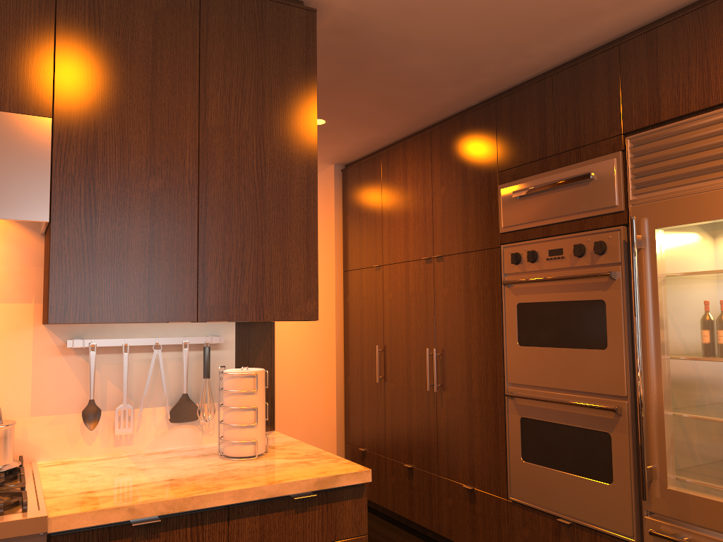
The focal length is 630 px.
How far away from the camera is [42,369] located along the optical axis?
2105mm

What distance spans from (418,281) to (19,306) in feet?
7.88

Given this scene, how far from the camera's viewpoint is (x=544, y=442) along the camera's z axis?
299cm

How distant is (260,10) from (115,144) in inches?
29.0

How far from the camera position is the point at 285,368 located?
18.5 feet

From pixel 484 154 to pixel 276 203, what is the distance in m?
1.60

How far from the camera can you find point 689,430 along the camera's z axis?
7.76ft

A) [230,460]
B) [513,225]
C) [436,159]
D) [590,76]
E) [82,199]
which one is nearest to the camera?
[82,199]

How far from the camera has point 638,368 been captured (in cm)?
248

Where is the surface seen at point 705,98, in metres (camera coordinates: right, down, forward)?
(1.29, -0.65, 2.35)

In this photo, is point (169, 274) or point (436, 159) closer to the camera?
point (169, 274)

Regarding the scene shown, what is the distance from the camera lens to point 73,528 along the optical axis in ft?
4.97

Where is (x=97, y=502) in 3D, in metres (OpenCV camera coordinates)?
(-0.68, 0.59, 1.61)

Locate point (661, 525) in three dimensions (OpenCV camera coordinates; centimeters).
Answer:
(116, 99, 243)

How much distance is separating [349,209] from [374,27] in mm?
2246

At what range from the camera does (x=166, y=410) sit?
2.25 m

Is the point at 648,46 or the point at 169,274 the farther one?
the point at 648,46

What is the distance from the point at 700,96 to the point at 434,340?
1977 mm

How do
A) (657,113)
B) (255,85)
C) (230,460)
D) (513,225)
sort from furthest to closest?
(513,225) → (657,113) → (255,85) → (230,460)

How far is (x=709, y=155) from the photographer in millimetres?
2328

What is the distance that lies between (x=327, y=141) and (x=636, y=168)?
2218mm

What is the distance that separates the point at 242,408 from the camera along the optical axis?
208 centimetres

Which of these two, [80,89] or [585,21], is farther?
[585,21]
